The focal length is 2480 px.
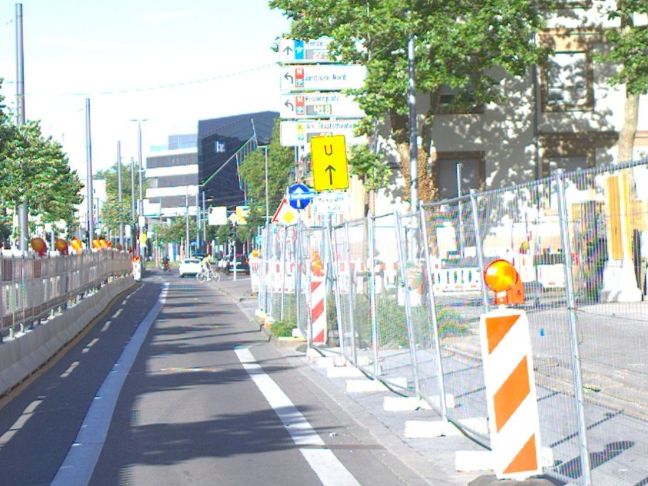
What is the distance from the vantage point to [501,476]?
17.7 meters

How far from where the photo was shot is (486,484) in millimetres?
17124

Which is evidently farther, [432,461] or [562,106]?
[562,106]

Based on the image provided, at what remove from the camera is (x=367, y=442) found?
69.9ft

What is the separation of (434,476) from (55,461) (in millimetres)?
2945

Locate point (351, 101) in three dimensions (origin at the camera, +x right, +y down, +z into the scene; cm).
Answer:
(55, -288, 5100)

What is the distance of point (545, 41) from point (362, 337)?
3358 cm

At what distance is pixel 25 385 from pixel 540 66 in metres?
43.3

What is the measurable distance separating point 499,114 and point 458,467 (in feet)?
192

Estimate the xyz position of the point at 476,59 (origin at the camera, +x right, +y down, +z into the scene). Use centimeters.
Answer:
(427, -510, 6985)

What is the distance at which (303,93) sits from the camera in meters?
50.7

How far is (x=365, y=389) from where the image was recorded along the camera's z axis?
2922cm

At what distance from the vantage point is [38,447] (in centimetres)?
2013

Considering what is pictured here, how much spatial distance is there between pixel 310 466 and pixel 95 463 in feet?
5.31

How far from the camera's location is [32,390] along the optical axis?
2748 centimetres

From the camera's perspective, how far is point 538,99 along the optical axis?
76812 millimetres

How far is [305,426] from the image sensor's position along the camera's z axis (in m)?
23.1

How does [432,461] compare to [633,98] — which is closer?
[432,461]

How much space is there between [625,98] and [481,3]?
857cm

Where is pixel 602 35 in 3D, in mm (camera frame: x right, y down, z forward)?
(8523, -6315, 76823)
